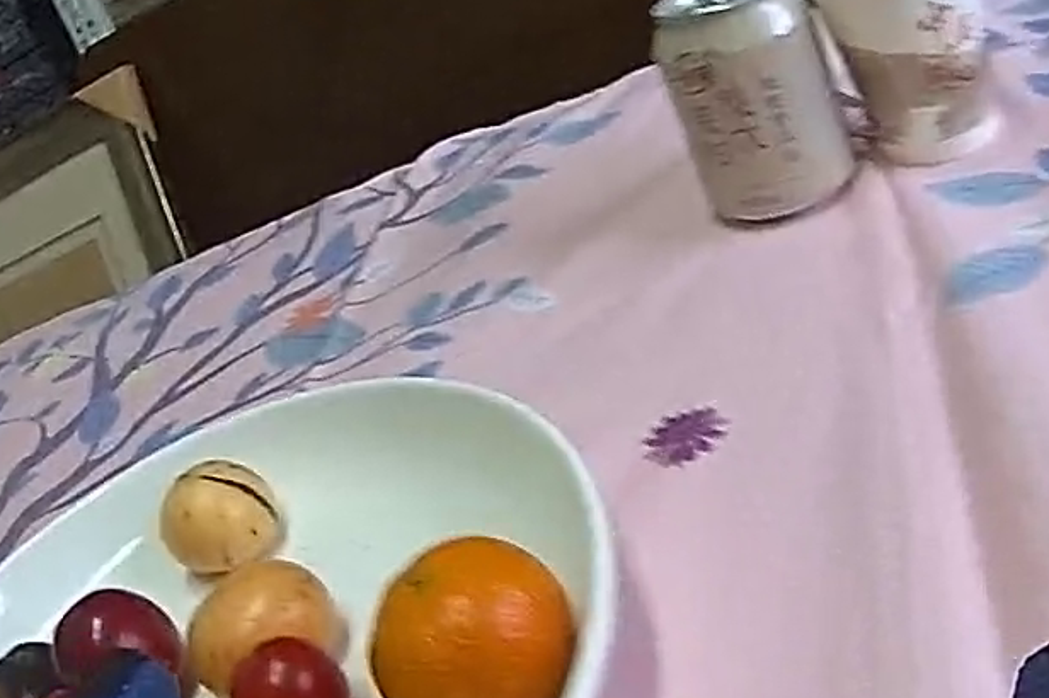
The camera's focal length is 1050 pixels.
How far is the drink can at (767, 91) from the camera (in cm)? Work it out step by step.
True size ≈ 6.1 cm
Endpoints: (680, 121), (830, 71)
Size in the image = √((830 − 680)² + (121 − 71)²) = 158 px
Distance from the camera = focal length × true size / size in the image = 1050 × 6.1 / 158 = 40.5 cm
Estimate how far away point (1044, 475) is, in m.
0.239
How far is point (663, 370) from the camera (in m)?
0.352
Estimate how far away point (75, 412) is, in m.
0.515
